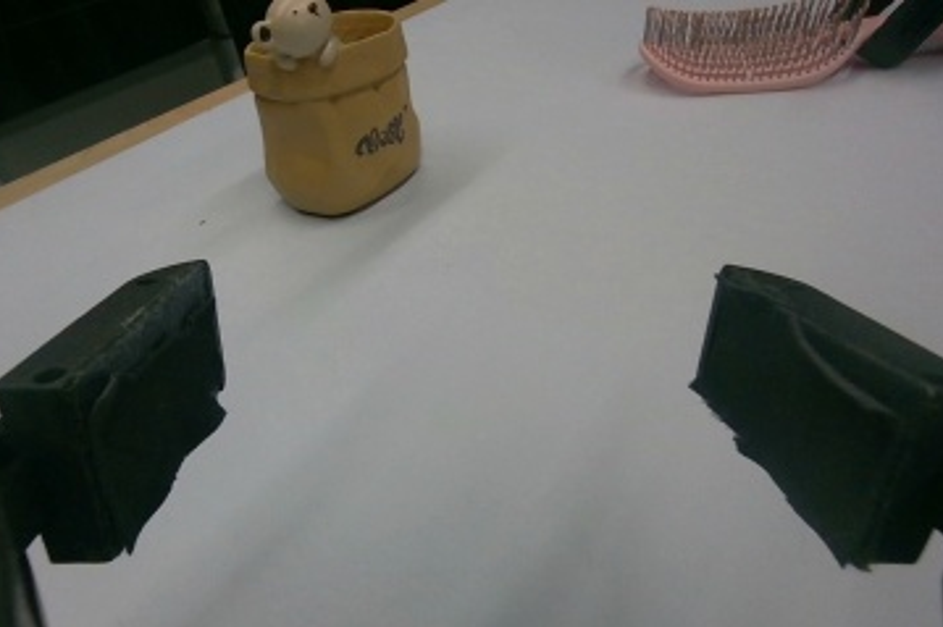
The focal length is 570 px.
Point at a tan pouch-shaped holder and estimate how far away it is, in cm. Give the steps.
Position in the image: (340, 121)
Edge pixels: (263, 128), (407, 100)
Size in the image = √((407 - 263)² + (128 - 100)²) = 147 px
Physical size ≈ 7.2 cm
Depth = focal length × physical size / size in the image = 570 × 7.2 / 147 = 27.9 cm
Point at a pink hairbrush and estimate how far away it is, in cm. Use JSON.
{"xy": [781, 45], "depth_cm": 33.8}
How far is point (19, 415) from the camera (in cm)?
6.5
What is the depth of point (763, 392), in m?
0.08
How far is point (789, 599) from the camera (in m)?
0.13
